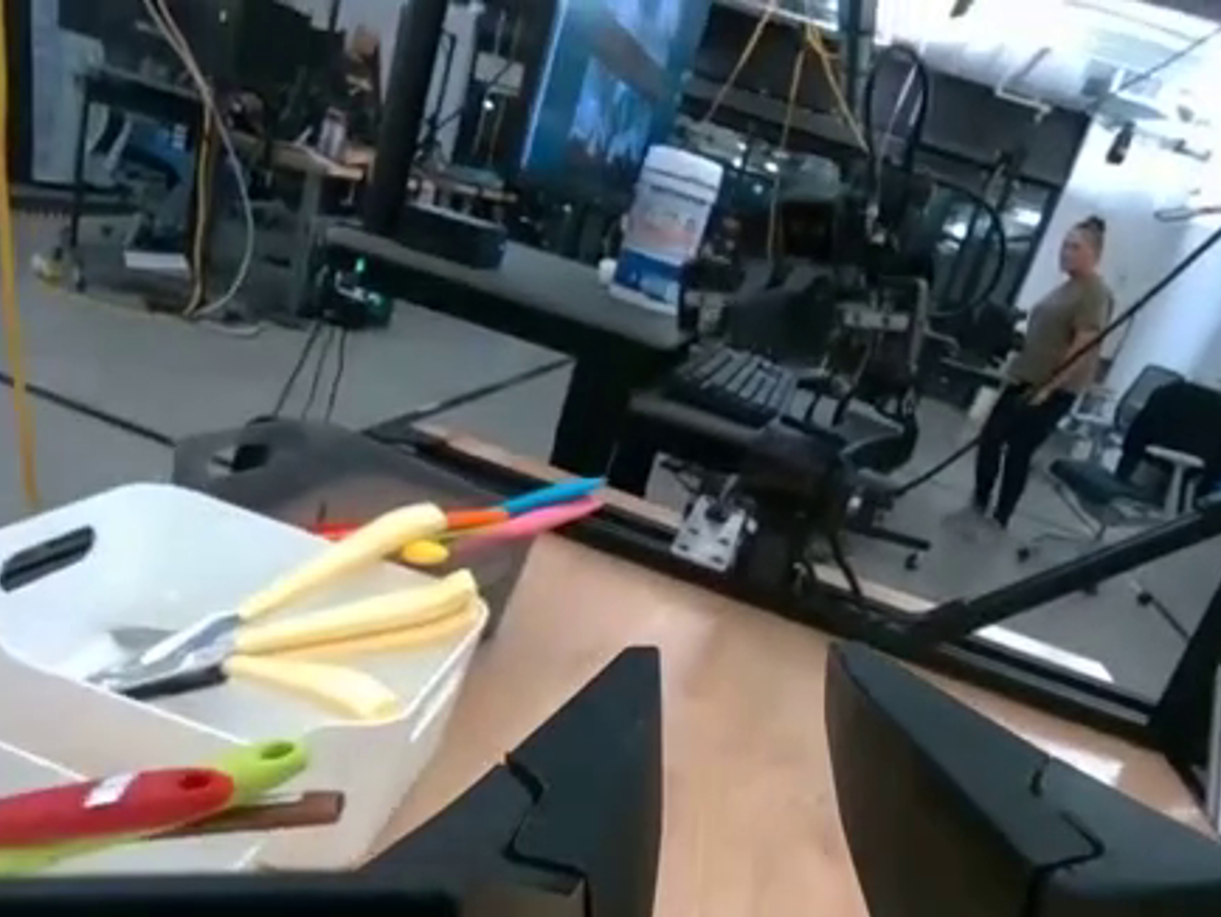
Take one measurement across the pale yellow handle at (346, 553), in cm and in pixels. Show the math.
True span ≈ 10.4 cm
Edge pixels: (239, 605), (440, 509)
Span in pixels = √((440 − 239)² + (605 − 509)²) = 223 px
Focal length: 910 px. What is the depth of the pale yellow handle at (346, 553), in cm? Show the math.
Depth = focal length × true span ÷ span in pixels = 910 × 10.4 ÷ 223 = 42.4 cm
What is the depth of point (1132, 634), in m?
3.934
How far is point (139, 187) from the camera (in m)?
4.283
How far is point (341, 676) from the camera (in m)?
0.351
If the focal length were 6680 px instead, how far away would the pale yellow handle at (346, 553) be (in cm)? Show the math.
Depth = focal length × true span ÷ span in pixels = 6680 × 10.4 ÷ 223 = 311.5 cm
